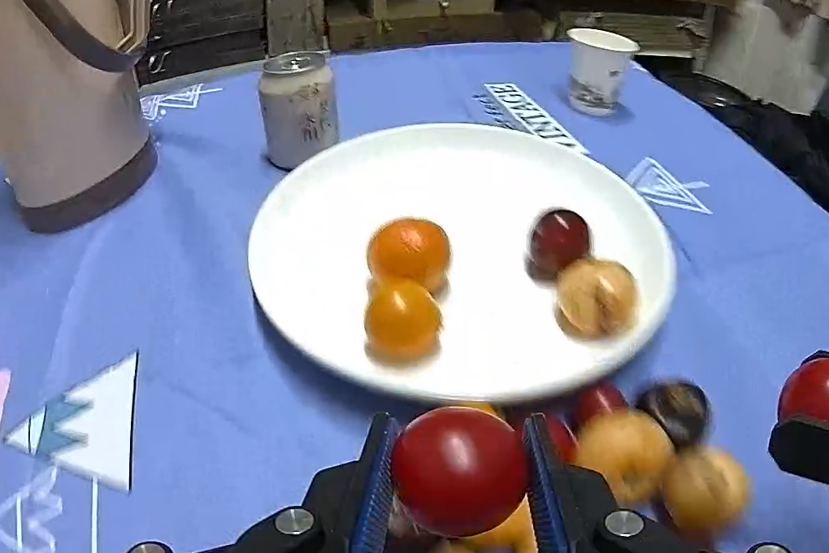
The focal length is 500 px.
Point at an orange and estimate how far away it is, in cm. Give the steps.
Location: (410, 249)
Endpoints: (370, 242), (449, 261)
Apparent size = √((449 - 370)² + (261 - 242)²) = 81 px
Physical size ≈ 4.4 cm
Depth = focal length · physical size / apparent size = 500 · 4.4 / 81 = 27.2 cm
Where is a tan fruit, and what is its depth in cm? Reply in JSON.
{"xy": [627, 446], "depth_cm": 19.4}
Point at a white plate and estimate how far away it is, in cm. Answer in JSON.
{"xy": [483, 182], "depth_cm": 37.6}
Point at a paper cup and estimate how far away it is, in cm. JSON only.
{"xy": [601, 54], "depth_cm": 44.8}
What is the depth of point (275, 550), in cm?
7.0
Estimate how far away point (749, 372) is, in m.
0.27
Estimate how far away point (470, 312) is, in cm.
28.5
